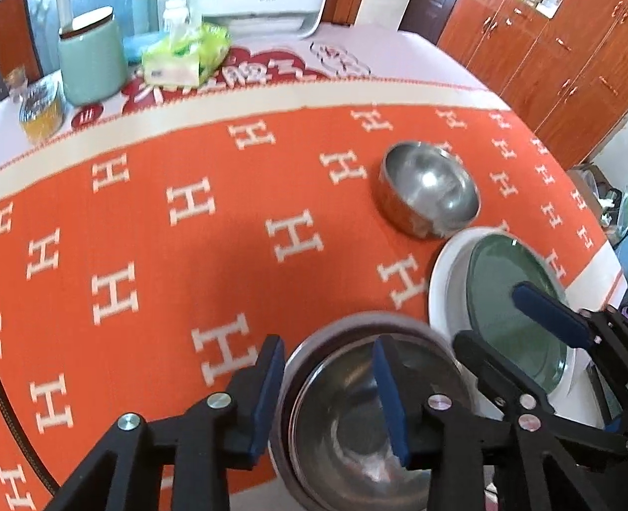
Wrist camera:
Query: i need the depth for the tissue pack at pixel x=187, y=56
A rough figure will do.
Result: Around 0.33m.
Query: In terms of distance from the camera, does the spot at pixel x=303, y=440 exceed the single steel bowl at pixel x=431, y=188?
Result: No.
Query: Next: depth of the white plate at pixel x=443, y=288 minus depth of the spot at pixel x=457, y=385. A rough figure will do.
Result: Around 0.08m.
Query: Relative to the camera, is the orange H-patterned cloth at pixel x=152, y=238 farther off than the spot at pixel x=175, y=120?
Result: No.
Query: What is the distance between the camera and the green plate at pixel x=501, y=288? A rough figure will do.
Result: Around 0.26m.
